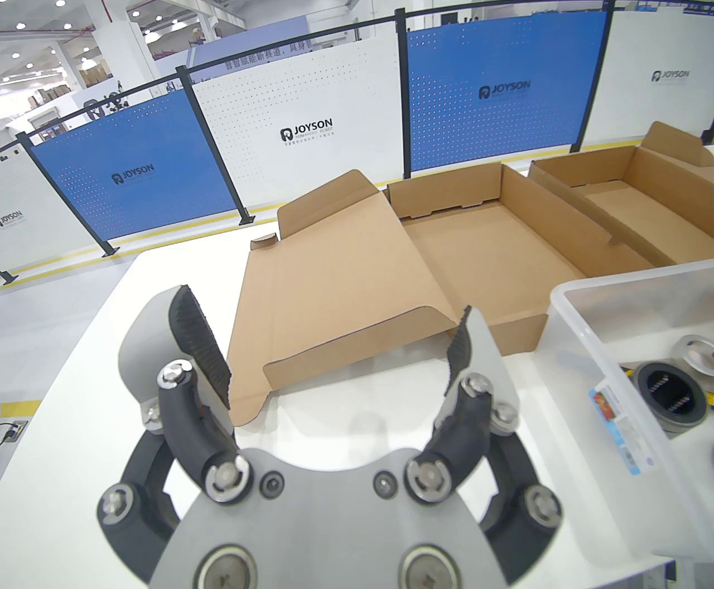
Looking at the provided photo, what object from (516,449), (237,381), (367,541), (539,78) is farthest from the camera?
(539,78)

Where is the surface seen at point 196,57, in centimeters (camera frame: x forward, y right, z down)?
(184.7, -104.5, -178.3)

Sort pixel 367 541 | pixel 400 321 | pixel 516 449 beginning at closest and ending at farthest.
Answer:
pixel 367 541
pixel 516 449
pixel 400 321

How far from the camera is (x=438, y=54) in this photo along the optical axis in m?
1.73

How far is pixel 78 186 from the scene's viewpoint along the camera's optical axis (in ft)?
7.04

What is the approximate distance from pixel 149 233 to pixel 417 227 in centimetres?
296.1

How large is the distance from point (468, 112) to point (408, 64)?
1.979 feet

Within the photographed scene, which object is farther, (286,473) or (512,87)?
(512,87)

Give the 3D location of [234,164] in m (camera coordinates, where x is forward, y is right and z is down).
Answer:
(2.173, -0.860, -1.101)

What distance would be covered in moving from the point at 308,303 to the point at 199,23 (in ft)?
9.38

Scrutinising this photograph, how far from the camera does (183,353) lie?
89 mm

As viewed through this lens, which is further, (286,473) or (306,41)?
(306,41)

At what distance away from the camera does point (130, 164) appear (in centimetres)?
208.9

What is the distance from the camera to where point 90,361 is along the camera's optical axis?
1.309ft

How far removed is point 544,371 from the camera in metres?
0.26

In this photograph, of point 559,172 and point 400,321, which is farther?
point 559,172

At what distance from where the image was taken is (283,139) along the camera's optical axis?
206.2 cm

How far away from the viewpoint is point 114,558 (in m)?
0.21

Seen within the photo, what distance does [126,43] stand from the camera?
1.87 meters

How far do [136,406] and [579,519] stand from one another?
465 millimetres

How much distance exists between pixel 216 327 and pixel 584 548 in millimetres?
451

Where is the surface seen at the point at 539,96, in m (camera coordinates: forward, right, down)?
(1.945, 1.573, -1.572)

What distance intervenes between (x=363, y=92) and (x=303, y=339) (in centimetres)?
219.9
